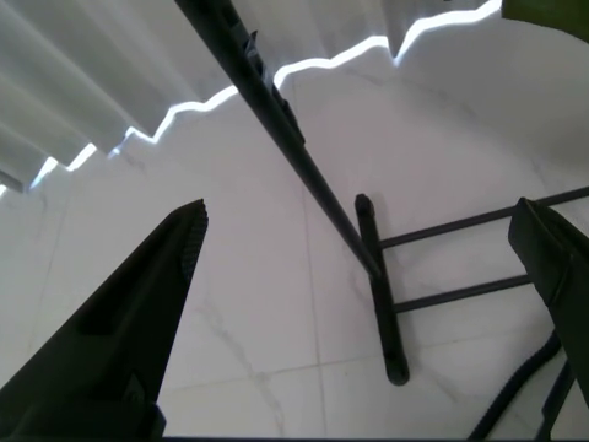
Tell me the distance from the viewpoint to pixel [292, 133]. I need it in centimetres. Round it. About 43cm.
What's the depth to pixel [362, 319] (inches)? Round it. About 31in.
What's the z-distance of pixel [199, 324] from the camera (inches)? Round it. About 37in.
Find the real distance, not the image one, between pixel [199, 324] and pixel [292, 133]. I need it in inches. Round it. About 25in.
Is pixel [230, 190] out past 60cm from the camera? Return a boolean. True
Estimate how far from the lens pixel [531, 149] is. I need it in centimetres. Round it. About 83cm.
